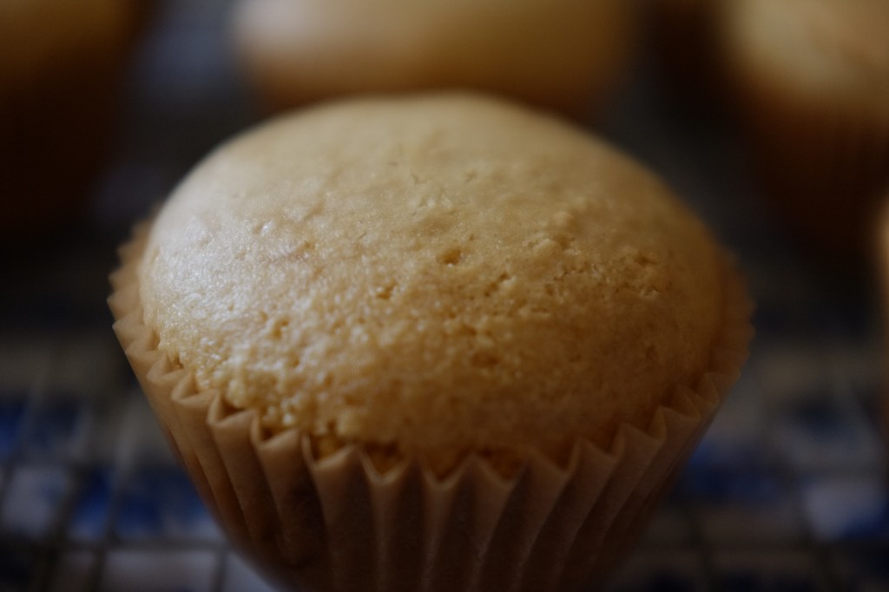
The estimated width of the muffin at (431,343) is 7 centimeters.
